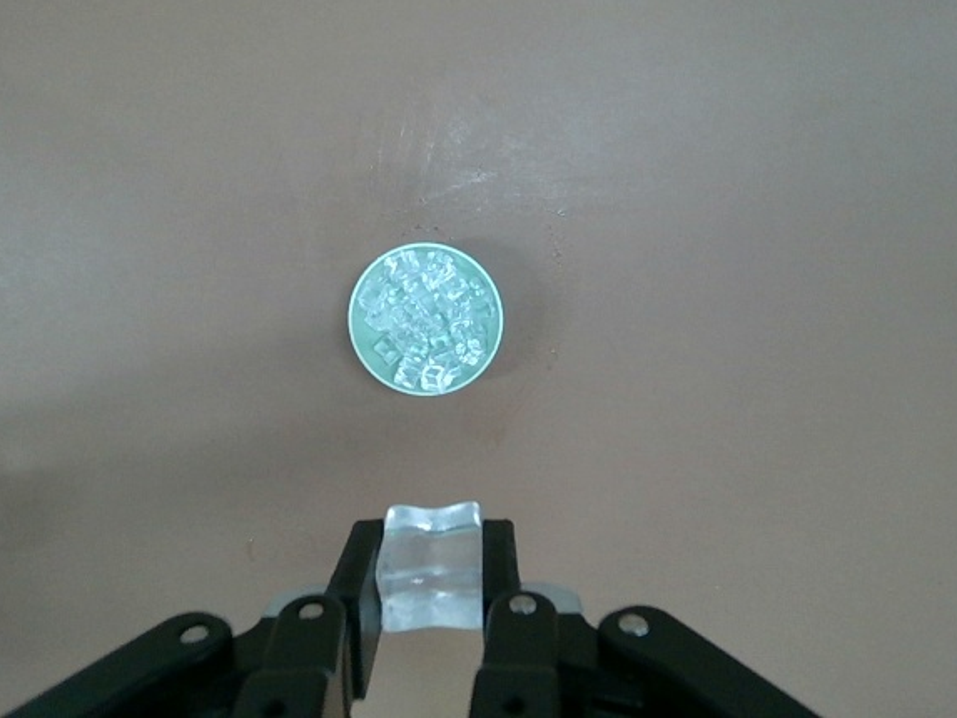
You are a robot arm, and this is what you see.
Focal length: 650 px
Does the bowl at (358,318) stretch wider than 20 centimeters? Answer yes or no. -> no
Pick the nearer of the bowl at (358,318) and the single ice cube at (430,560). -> the single ice cube
